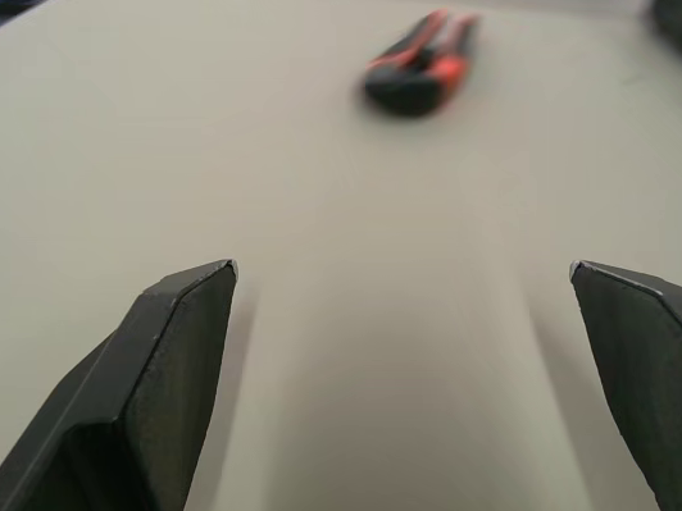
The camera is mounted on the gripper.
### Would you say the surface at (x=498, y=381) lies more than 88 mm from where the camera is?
Yes.

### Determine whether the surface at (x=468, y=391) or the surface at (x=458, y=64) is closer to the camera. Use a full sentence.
The surface at (x=468, y=391) and the surface at (x=458, y=64) differ in depth, and the closer of them is the surface at (x=468, y=391).

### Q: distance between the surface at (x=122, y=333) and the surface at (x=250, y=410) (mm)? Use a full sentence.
The estimated distance from the surface at (x=250, y=410) to the surface at (x=122, y=333) is 45 mm.

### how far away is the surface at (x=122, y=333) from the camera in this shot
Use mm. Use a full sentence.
Relative to the camera, the surface at (x=122, y=333) sits at a depth of 69 mm.

